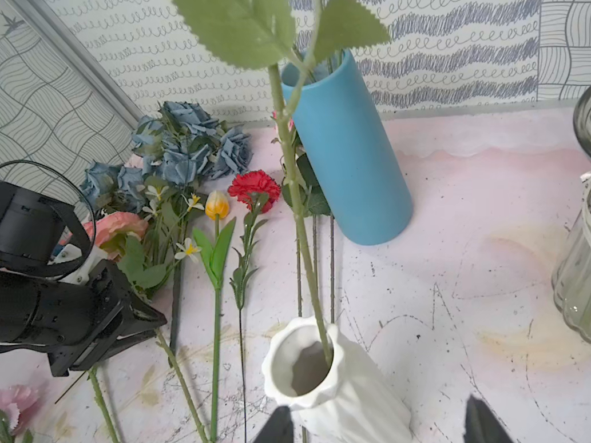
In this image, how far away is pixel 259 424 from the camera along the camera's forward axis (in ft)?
1.36

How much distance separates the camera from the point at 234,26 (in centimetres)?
12.7

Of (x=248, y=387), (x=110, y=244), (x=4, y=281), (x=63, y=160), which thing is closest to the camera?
(x=4, y=281)

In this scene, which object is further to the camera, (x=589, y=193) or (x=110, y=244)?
(x=110, y=244)

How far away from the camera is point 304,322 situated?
24.5 centimetres

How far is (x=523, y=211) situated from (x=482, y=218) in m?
0.05

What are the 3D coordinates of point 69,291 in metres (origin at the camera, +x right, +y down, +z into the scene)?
(-0.212, 0.062, 0.433)

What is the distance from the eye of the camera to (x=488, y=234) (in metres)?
0.41

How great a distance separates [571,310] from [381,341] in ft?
0.61

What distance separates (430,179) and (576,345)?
253 millimetres

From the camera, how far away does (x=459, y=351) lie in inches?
14.09

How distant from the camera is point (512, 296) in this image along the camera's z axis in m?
0.36

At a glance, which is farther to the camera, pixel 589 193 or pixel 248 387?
pixel 248 387

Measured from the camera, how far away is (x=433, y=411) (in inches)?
13.44

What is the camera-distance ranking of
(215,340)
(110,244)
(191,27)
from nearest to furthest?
(191,27) → (215,340) → (110,244)

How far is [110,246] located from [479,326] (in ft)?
1.73

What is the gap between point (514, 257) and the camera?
380mm

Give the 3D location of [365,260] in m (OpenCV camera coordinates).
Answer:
(0.089, 0.045, 0.466)

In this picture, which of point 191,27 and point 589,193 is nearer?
point 191,27

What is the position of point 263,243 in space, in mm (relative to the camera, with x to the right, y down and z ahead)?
(-38, 27, 560)

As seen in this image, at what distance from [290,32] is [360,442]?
25.0 centimetres

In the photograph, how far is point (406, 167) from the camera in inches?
20.60

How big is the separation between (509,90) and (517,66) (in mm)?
37
